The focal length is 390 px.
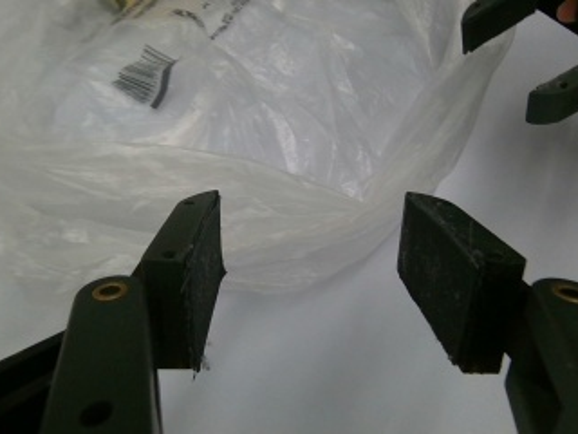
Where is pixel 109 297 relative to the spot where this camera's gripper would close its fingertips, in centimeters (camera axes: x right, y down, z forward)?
(-3.7, 1.2, -4.5)

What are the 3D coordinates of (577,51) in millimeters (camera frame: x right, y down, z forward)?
(242, -139, 337)

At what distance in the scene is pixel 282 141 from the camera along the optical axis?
216 mm

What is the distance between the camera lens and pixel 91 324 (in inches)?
2.38

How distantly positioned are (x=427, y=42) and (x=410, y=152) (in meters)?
0.100

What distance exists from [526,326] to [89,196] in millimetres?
169

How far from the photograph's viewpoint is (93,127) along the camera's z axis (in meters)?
0.186

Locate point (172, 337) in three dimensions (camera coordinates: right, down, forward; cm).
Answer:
(-2.3, 2.4, 7.6)

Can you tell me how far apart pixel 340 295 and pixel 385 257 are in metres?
0.034

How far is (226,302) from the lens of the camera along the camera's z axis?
173mm

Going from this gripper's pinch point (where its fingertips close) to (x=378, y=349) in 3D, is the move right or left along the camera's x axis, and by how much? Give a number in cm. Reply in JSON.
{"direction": "right", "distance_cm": 3.6}

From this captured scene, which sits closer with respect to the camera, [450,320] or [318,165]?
[450,320]

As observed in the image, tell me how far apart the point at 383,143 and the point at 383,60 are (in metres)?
0.068

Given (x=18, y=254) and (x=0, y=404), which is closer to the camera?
(x=0, y=404)

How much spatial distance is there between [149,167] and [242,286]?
0.073 m

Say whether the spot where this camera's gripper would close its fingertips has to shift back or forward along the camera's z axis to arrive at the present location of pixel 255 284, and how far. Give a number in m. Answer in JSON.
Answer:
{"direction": "forward", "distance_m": 0.069}

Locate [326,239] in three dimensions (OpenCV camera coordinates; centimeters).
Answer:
(1.9, 1.2, 20.1)

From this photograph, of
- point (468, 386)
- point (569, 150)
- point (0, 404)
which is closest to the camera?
point (0, 404)

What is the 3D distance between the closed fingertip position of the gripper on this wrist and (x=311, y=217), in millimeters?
92

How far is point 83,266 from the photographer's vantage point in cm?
16.1

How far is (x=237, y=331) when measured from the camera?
0.556 feet

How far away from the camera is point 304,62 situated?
9.63 inches

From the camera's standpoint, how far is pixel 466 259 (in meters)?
0.076

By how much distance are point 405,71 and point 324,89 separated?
67mm

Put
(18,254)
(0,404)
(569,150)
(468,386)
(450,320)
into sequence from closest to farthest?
(0,404)
(450,320)
(18,254)
(468,386)
(569,150)

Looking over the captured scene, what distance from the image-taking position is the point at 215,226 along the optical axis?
0.100 metres

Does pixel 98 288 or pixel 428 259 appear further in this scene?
pixel 428 259
